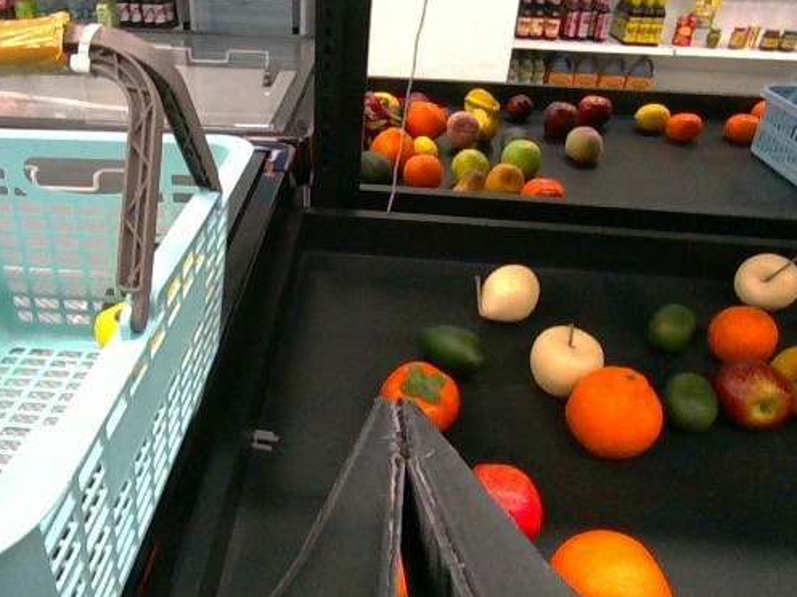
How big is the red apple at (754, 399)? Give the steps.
Physical size ≈ 7.6 cm
Opposite edges: (754, 360), (754, 427)
Size in the image = 427 − 360 = 67 px
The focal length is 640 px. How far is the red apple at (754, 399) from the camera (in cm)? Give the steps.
Depth = focal length × physical size / size in the image = 640 × 7.6 / 67 = 72.6 cm
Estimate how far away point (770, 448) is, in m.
0.700
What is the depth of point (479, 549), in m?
0.068
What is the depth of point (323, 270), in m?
0.984
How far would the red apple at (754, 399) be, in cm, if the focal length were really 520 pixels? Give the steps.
Depth = focal length × physical size / size in the image = 520 × 7.6 / 67 = 59.0 cm
